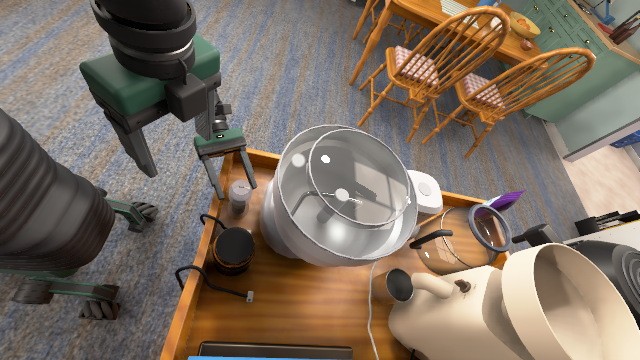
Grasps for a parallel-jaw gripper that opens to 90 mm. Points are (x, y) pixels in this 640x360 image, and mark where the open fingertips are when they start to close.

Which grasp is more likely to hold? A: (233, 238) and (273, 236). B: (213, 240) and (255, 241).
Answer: B

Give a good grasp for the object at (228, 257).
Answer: [[211, 248], [254, 252]]

